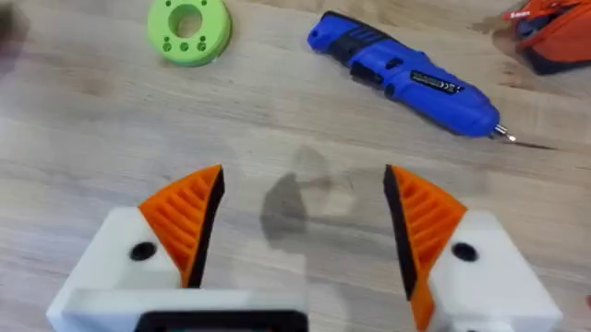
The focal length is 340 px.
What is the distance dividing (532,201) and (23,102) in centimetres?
57.4

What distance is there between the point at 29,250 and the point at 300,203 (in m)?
0.313

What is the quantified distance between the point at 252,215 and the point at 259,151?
2.75 inches

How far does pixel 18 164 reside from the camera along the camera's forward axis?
0.388 meters

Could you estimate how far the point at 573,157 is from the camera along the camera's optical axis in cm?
34.8

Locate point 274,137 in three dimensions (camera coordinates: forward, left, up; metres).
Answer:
(0.370, 0.027, 0.025)

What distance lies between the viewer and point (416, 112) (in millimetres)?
362

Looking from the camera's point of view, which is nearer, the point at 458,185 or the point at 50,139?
the point at 458,185

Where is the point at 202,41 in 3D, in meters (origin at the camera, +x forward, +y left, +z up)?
(0.362, 0.104, 0.128)

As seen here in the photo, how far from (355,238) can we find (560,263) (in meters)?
0.207

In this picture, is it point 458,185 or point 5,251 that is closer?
point 458,185

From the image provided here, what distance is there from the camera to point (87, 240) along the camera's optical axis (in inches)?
14.90

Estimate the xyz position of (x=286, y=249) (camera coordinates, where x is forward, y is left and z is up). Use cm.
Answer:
(36.3, 1.4, -9.5)

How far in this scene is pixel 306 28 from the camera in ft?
1.230

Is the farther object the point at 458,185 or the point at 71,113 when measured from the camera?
the point at 71,113

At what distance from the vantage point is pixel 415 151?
359 mm

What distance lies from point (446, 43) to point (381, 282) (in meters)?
0.265

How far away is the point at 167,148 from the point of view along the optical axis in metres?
0.378

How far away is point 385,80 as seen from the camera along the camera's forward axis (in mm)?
330

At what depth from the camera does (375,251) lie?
0.356 m
